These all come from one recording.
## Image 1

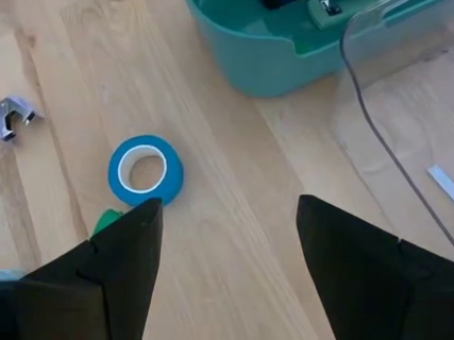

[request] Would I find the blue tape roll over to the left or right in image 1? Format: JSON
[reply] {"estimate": "left"}
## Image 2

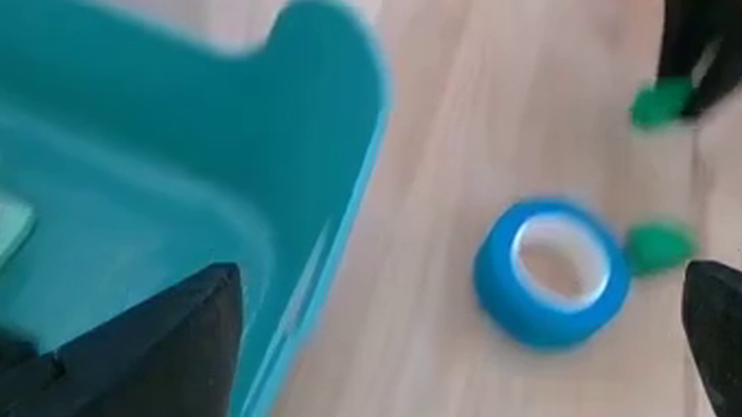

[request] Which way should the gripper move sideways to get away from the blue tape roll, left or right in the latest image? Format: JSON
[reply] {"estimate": "left"}
